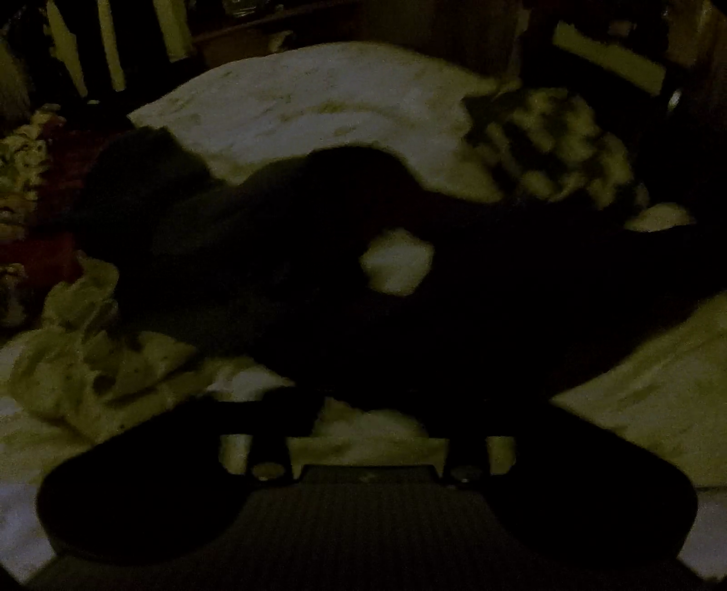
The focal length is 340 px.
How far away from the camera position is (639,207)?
34.8cm

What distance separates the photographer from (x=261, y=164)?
1.711ft

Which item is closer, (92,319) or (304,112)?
(92,319)

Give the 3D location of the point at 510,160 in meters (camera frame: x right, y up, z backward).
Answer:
(0.182, 0.174, -0.370)

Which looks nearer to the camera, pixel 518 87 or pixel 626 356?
pixel 626 356

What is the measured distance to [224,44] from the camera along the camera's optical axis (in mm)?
1208

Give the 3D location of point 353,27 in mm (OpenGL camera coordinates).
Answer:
(-58, 1511, -1429)

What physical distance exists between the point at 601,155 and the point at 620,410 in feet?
1.085

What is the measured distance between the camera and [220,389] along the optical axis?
0.289 metres

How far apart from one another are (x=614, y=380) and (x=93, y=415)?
46.1cm

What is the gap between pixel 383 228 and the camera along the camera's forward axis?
0.381 meters

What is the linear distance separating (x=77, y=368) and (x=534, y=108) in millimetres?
619

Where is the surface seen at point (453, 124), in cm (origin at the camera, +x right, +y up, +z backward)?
(15.1, 30.0, -51.0)

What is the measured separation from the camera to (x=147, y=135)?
36.2 cm

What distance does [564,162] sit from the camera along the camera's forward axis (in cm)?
31.4

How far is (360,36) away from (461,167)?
1671 mm

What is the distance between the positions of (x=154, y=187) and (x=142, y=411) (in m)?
0.287

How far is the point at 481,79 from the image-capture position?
23.74 inches

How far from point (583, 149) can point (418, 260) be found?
285mm

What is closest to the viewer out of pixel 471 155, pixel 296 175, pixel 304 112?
pixel 296 175

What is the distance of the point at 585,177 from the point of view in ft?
1.092

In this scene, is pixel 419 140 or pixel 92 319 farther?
pixel 419 140

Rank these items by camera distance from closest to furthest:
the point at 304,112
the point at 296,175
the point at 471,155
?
the point at 296,175 < the point at 471,155 < the point at 304,112
